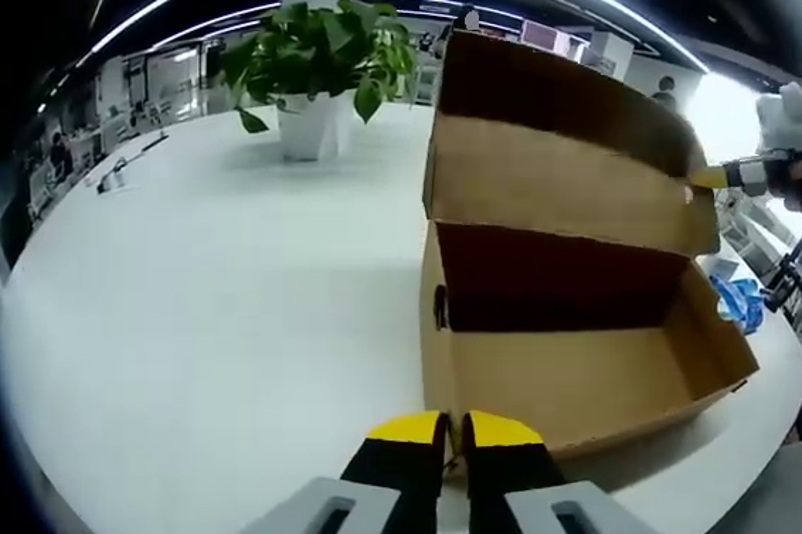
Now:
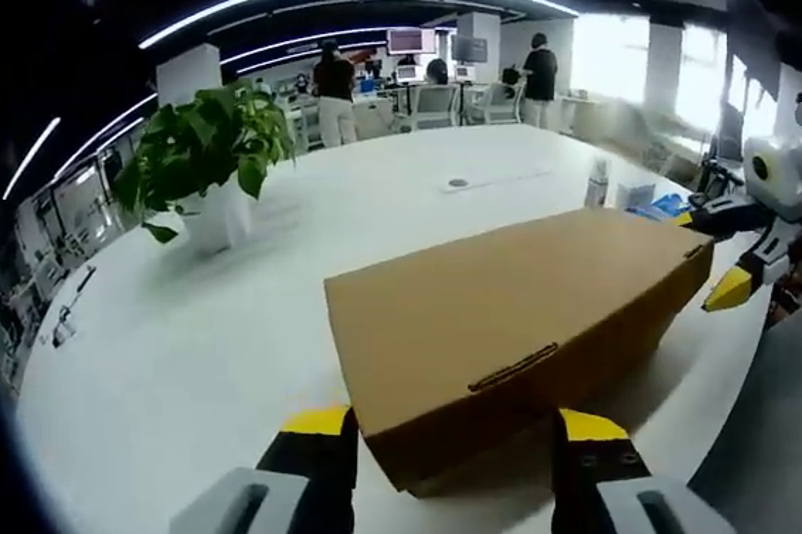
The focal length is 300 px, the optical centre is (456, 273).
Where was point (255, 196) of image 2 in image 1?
[365, 119]
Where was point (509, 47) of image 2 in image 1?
[635, 79]
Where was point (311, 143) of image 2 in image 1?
[419, 99]
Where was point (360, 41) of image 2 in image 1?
[492, 22]
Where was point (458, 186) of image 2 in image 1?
hidden
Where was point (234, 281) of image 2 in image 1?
[311, 192]
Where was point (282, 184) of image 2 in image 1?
[387, 124]
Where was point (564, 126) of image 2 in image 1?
hidden
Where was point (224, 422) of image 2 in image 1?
[247, 324]
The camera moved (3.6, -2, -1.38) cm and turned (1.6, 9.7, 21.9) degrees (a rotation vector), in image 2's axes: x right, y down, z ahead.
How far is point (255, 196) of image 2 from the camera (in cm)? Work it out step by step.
Match in image 1: (365, 119)
Lens distortion: too large to triangulate
Estimated depth: about 36.5 cm
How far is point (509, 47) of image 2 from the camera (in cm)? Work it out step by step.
Match in image 1: (635, 79)
Lens distortion: too large to triangulate
Estimated depth: about 464.8 cm
